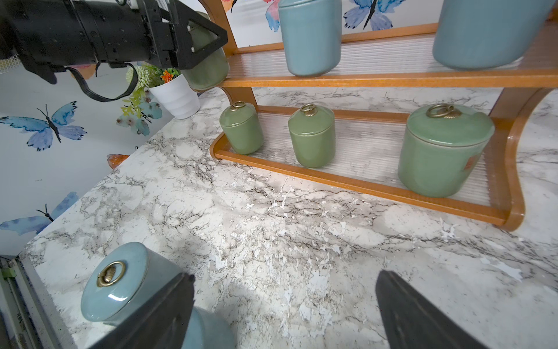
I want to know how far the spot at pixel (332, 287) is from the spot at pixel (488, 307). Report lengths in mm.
151 mm

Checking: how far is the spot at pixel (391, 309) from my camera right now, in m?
0.088 m

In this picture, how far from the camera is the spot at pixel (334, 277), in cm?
24.6 cm

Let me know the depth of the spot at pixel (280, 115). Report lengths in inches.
19.4 in

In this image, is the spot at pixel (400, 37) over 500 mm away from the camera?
No

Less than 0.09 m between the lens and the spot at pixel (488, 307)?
No

